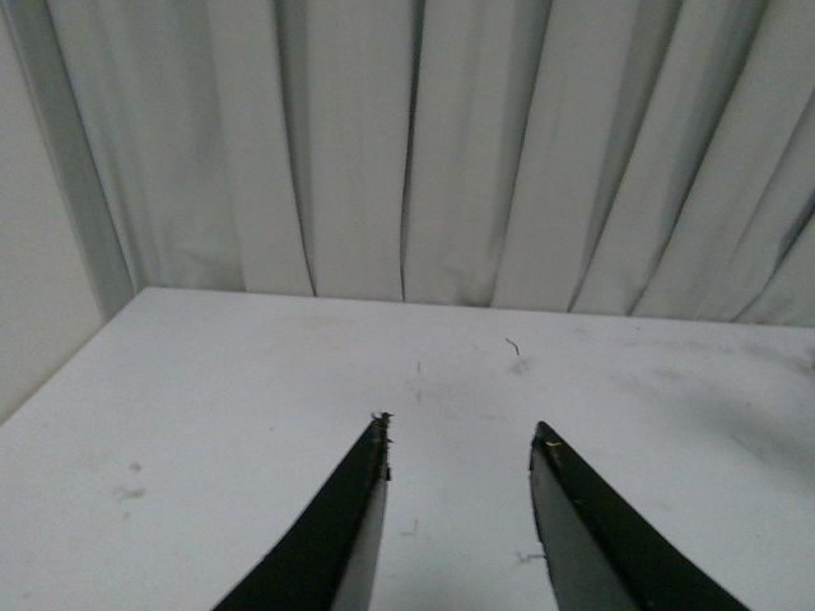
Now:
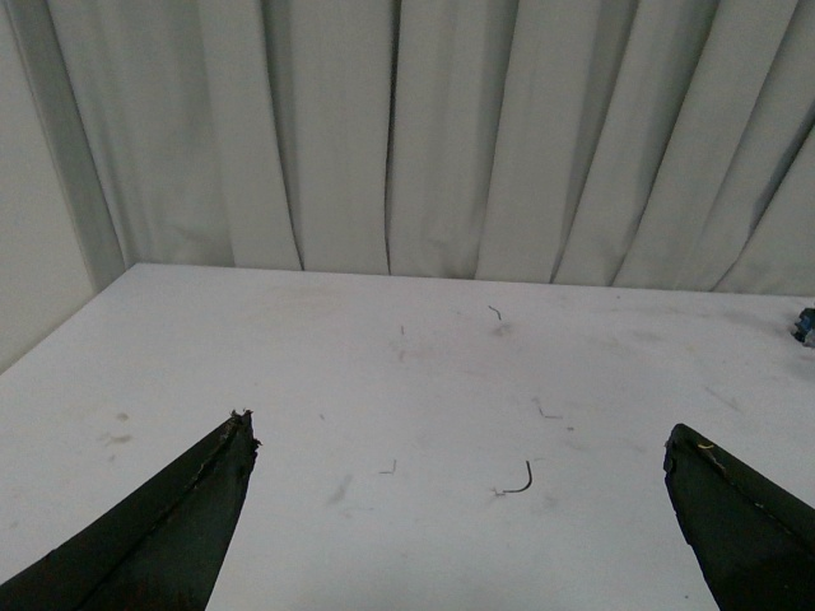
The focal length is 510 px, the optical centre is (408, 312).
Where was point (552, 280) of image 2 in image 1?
[569, 309]
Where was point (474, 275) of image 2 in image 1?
[490, 303]
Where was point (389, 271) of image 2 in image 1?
[403, 299]
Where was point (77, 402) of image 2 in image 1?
[88, 449]
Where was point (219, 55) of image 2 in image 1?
[233, 84]
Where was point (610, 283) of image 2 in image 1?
[629, 312]
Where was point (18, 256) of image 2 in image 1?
[26, 293]
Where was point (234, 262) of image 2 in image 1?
[245, 287]
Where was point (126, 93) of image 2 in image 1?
[136, 120]
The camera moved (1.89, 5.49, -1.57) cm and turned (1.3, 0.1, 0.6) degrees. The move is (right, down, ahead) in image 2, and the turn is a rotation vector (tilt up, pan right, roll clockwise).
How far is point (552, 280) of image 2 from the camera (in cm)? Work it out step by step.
Same point in image 1: (569, 309)
Lens distortion: small
With the camera's turn undone = (569, 309) rotated by (-1.3, -0.1, -0.6) degrees = (568, 319)
Disparity in y = 319 − 280 = 39 px
Pixels from centre = 319 − 312 = 7 px
Depth = (focal length × move down − pixels from centre × move ahead) / disparity = (510 × 5.49 − 7 × (-1.57)) / 39 = (2799.9 − (-10.99)) / 39 = 2810.89 / 39 = 72.1 cm
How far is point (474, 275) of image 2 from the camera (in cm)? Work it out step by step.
Same point in image 1: (490, 303)
Lens distortion: small
With the camera's turn undone = (490, 303) rotated by (-1.3, -0.1, -0.6) degrees = (489, 314)
Disparity in y = 314 − 275 = 39 px
Pixels from centre = 314 − 312 = 2 px
Depth = (focal length × move down − pixels from centre × move ahead) / disparity = (510 × 5.49 − 2 × (-1.57)) / 39 = (2799.9 − (-3.14)) / 39 = 2803.04 / 39 = 71.9 cm
